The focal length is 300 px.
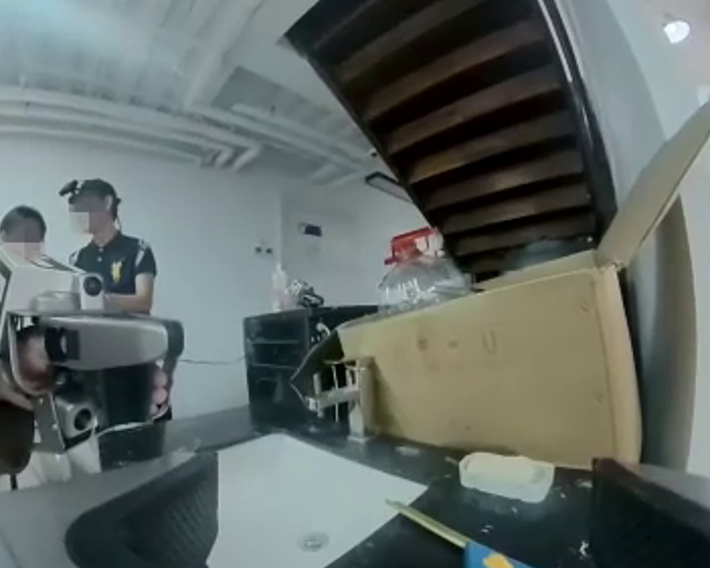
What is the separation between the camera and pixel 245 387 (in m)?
2.595

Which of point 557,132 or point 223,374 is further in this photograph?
point 223,374

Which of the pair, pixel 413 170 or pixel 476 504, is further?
pixel 413 170

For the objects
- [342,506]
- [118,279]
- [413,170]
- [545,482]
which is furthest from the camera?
[413,170]

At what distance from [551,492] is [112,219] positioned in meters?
1.711

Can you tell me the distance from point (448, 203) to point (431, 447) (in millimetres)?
2105

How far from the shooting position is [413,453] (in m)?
0.493

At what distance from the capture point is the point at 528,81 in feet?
4.600

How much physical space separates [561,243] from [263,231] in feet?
8.284

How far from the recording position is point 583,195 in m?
1.740

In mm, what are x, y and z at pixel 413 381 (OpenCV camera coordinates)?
(107, 179, 535)

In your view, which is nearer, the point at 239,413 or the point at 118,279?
the point at 239,413

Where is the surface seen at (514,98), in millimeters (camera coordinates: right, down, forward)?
(874, -1082, 1474)

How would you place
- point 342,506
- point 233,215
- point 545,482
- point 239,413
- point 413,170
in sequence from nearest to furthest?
point 545,482 → point 342,506 → point 239,413 → point 413,170 → point 233,215

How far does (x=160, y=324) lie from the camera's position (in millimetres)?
192

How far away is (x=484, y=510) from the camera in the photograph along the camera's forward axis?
11.62 inches

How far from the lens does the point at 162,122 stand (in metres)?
1.918

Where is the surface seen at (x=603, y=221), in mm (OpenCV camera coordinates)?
(1809, -507, 1822)

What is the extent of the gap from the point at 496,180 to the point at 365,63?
1174 mm

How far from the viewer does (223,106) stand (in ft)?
6.824

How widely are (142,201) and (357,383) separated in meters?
2.486

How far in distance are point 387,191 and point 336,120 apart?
130.2 cm

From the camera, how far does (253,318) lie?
1311 mm
